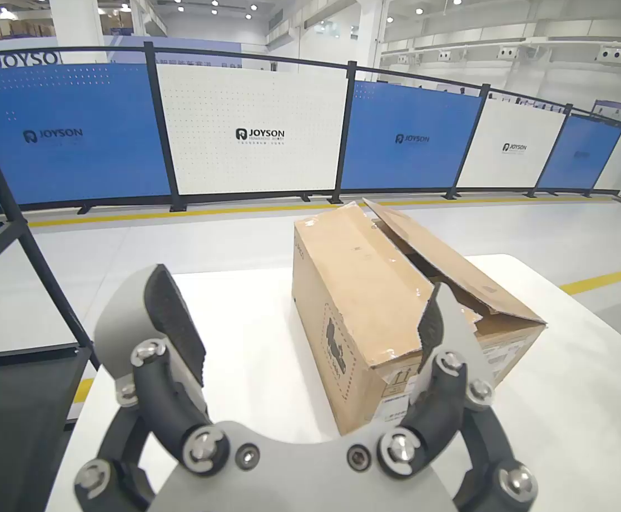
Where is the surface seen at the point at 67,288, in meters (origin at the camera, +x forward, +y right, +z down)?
(1.396, -1.367, 0.180)

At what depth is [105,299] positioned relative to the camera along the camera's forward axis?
4.413 ft

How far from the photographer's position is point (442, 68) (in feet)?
17.445

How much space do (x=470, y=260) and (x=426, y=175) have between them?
95.64 inches

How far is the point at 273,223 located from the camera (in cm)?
224.9

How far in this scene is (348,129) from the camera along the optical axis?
2407mm

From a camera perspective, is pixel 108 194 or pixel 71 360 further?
pixel 108 194

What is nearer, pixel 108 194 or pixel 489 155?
pixel 108 194

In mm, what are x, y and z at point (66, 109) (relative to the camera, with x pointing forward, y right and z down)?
(1766, -1717, -1037)

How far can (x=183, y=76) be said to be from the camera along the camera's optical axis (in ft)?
6.216

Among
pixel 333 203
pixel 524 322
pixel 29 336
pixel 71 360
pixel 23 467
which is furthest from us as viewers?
pixel 333 203

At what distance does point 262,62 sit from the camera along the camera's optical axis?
81.76 inches

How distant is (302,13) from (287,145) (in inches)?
172.93

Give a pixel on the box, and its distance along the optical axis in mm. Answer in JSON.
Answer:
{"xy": [363, 289], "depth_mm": 320}

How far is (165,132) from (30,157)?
0.996 m

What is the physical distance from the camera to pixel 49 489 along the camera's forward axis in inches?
14.95

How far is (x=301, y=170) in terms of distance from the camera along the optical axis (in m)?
2.492

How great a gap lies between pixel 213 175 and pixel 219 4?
497.4 centimetres
